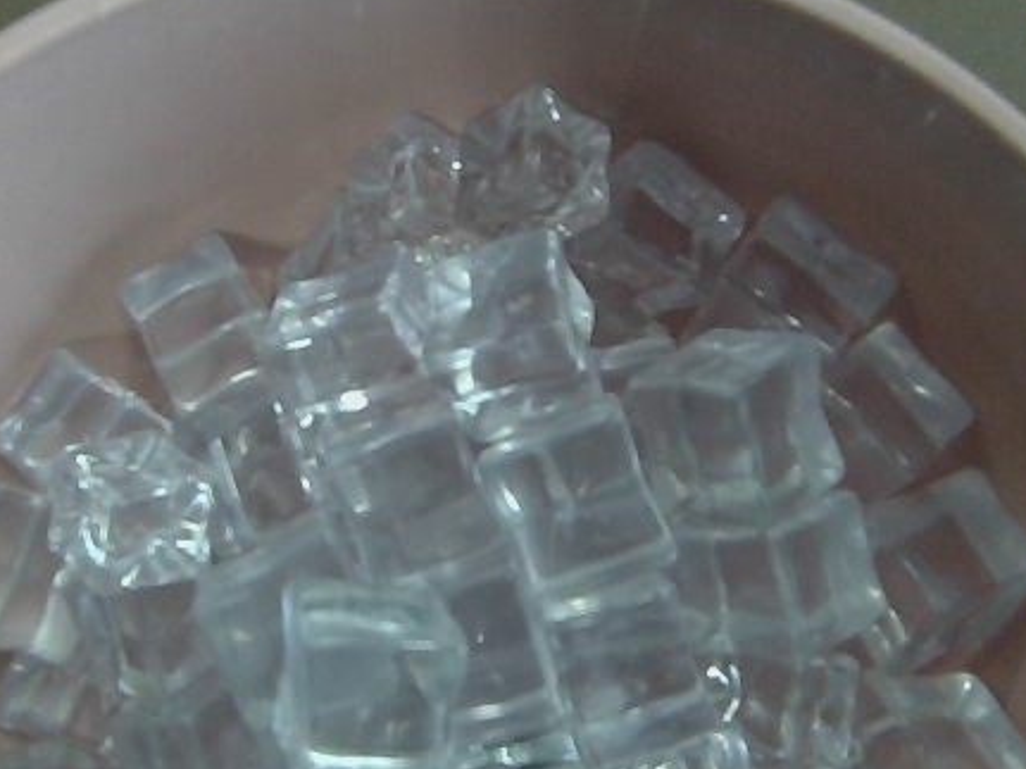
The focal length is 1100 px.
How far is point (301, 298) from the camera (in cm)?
17.5
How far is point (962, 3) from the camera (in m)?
0.22
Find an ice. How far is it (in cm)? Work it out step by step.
Location: (893, 413)
Edge pixels: (832, 363), (929, 465)
Size in the image = √((929 - 832)² + (465 - 363)²) = 141 px
Real size ≈ 2.2 cm
Depth = focal length · real size / size in the image = 1100 · 2.2 / 141 = 17.2 cm
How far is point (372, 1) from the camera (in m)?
0.14
